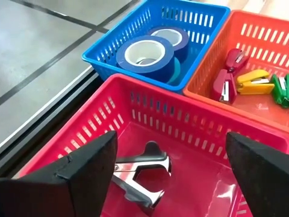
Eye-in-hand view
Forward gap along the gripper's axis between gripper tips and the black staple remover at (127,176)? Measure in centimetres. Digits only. 3
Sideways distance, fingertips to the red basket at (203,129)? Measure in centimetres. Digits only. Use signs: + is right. +3
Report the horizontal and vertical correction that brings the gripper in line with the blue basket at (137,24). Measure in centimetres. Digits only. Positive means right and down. (-4, -7)
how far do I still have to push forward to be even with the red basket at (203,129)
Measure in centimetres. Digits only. 5
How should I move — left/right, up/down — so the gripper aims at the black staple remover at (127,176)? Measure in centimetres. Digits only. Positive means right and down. (-3, +5)
